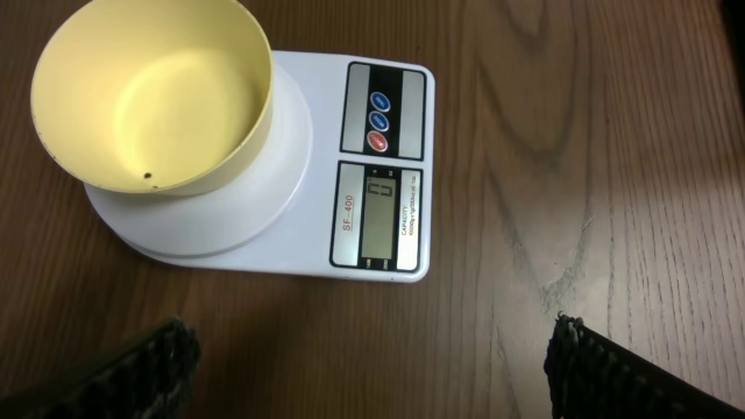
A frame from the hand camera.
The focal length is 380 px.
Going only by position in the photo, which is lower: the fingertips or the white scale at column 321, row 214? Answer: The fingertips are lower in the photo.
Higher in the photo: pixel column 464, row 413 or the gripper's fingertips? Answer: In the photo, the gripper's fingertips appear higher than pixel column 464, row 413.
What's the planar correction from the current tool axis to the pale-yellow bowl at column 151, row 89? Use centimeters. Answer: Move the gripper 13.6 centimeters to the left and 3.8 centimeters up.
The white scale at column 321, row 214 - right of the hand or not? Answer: nope
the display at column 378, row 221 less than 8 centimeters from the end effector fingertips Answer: nope
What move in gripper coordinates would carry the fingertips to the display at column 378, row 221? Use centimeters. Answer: The fingertips will meet the display at column 378, row 221 after a gripper-frame move of 0.3 centimeters to the right, 4.0 centimeters down and 14.1 centimeters forward.
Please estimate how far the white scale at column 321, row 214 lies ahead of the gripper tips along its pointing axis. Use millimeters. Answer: Estimated 140 millimeters.
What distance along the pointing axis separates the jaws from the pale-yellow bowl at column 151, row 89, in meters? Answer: 0.167 meters in the pointing direction.
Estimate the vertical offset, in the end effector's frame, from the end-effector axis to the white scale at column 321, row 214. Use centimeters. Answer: In the gripper frame, the vertical correction needed to align with the white scale at column 321, row 214 is 3.5 centimeters down.
